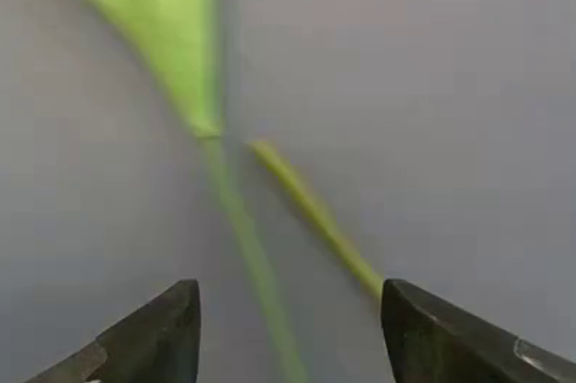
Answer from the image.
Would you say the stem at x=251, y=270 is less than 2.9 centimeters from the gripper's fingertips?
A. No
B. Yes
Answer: A
